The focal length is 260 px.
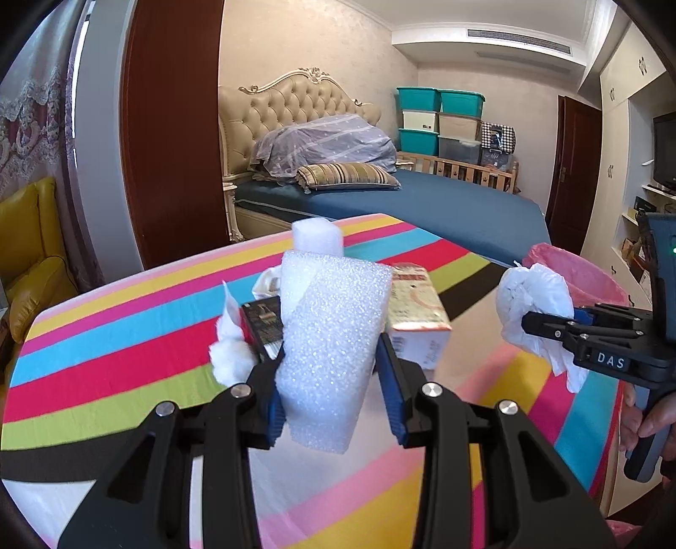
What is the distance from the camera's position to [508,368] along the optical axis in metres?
0.21

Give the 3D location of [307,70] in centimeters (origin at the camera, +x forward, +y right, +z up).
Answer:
(184.5, -29.4, 193.5)

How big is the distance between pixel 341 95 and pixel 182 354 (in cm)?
280.2

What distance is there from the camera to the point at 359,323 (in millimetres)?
103

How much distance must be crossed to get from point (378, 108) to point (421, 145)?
0.81 meters

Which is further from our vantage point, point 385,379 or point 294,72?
point 294,72

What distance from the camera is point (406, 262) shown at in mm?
402

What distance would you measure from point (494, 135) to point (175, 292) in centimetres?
347.1

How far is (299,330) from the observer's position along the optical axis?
0.10 m

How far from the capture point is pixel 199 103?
0.50 meters

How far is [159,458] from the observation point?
42 millimetres

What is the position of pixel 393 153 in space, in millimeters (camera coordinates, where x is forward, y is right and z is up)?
(2204, 512, 1170)

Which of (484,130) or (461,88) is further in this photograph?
(461,88)

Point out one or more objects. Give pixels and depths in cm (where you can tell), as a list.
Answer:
- striped bench (106,338)
- white foam block (334,334): 9.8 cm

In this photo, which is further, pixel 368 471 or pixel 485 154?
pixel 485 154

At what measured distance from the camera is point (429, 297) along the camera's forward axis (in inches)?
8.93

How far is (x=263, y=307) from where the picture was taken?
9.11 inches

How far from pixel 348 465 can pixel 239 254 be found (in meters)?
0.37
